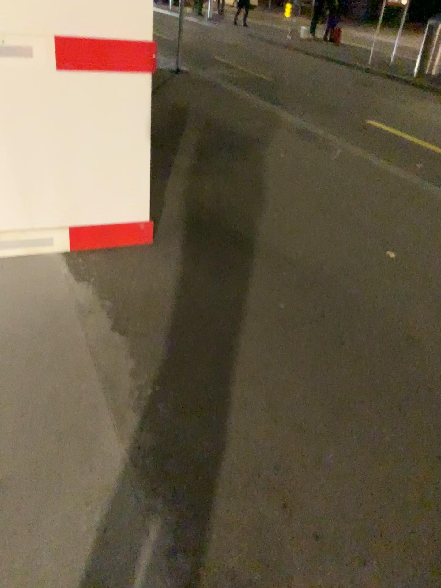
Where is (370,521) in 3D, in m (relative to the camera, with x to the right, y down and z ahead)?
(0.48, 0.74, 1.54)

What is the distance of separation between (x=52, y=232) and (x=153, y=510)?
175 centimetres

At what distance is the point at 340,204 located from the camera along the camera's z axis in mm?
4062

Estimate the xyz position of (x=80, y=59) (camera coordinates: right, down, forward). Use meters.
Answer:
(-0.67, -1.10, 2.35)

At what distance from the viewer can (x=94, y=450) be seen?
163 centimetres

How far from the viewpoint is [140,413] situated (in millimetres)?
1782

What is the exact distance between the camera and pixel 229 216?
3486 millimetres

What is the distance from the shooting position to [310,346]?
89.6 inches

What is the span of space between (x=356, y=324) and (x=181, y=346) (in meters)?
0.92

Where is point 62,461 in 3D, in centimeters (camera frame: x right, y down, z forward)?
(-51, 56, 157)

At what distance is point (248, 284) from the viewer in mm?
2652

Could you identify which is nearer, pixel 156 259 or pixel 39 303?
pixel 39 303

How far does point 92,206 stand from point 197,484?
176 cm

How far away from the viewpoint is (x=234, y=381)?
202 centimetres

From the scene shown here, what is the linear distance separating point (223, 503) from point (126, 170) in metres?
1.92

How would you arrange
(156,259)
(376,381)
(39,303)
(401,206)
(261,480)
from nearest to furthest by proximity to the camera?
(261,480) → (376,381) → (39,303) → (156,259) → (401,206)

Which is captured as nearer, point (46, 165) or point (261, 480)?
point (261, 480)

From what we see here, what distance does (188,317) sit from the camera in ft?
7.67

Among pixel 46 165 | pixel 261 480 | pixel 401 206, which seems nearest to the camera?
pixel 261 480

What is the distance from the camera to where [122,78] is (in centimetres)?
248

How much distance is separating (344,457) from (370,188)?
328cm

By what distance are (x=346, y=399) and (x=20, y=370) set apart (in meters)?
1.32

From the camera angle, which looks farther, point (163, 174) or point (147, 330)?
point (163, 174)
